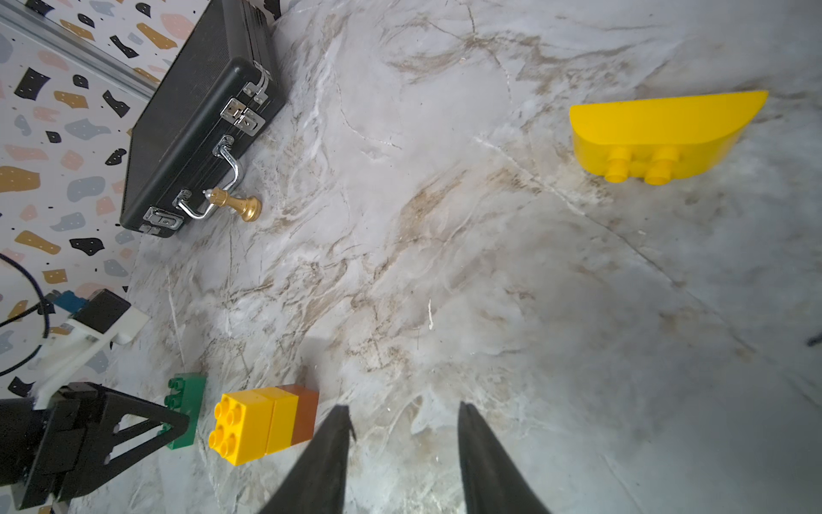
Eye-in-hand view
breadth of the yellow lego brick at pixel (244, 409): 1.3in.
